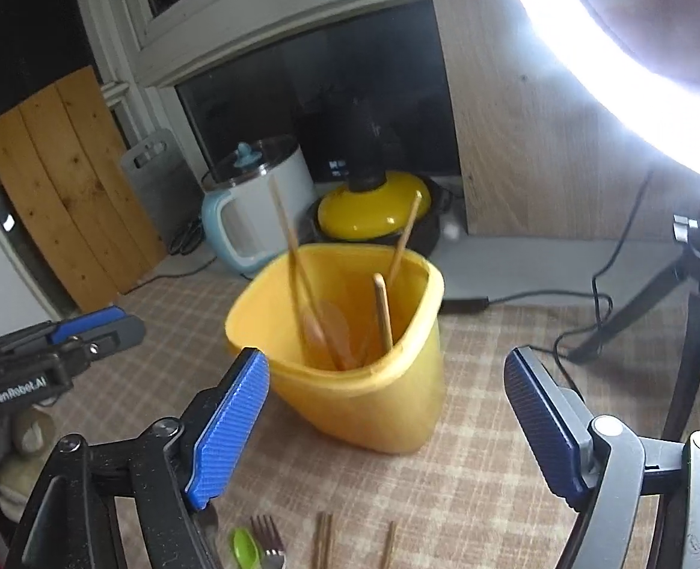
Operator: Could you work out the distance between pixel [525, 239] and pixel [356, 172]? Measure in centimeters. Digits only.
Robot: 23.5
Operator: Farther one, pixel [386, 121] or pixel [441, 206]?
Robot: pixel [386, 121]
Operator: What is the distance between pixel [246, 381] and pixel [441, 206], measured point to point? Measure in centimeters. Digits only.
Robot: 36.0
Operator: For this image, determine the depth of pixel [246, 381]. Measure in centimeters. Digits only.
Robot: 10.3
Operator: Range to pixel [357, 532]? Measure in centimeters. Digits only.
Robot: 24.7
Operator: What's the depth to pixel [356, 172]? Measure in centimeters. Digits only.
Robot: 44.1
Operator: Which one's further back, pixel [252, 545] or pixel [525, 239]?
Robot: pixel [525, 239]
